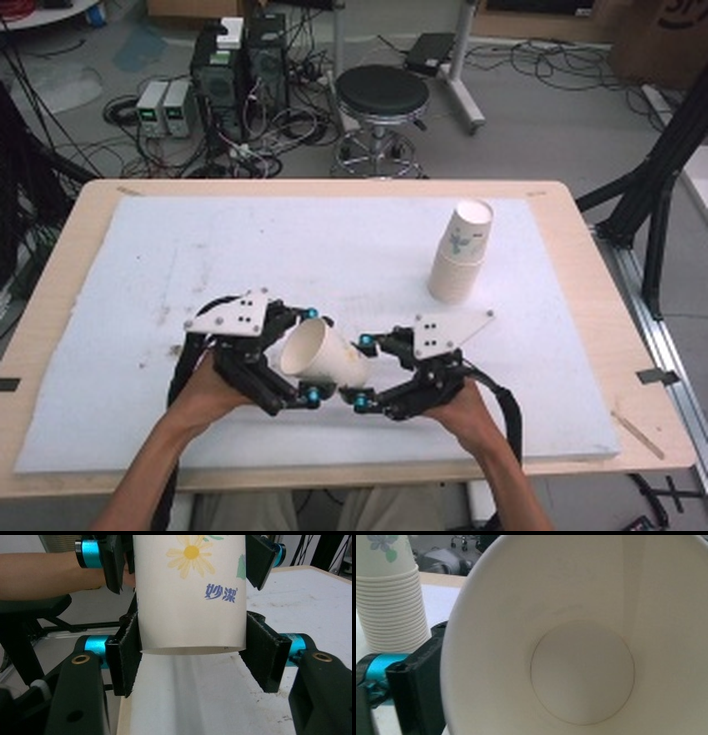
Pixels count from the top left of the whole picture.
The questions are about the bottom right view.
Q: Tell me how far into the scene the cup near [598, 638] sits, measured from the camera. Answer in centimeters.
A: about 8.7 cm
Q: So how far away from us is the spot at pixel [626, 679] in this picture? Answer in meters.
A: about 0.086 m
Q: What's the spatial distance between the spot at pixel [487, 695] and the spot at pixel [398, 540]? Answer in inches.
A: about 10.4 in
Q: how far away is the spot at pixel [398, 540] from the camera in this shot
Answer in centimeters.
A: about 27.6 cm
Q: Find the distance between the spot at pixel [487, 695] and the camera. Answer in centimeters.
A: about 7.7 cm
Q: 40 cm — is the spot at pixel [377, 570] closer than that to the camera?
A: yes
